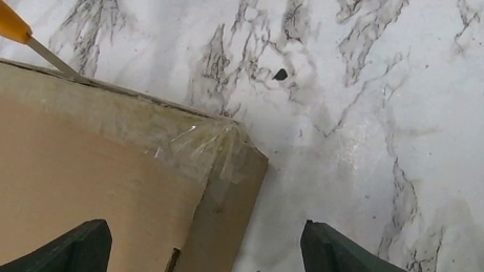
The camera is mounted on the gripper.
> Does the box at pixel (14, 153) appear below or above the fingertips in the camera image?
Above
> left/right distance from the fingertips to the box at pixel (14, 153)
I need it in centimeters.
Left: 11.8 cm
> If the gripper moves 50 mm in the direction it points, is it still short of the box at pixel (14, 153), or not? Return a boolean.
True
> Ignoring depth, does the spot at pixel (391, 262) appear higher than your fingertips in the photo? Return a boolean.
False
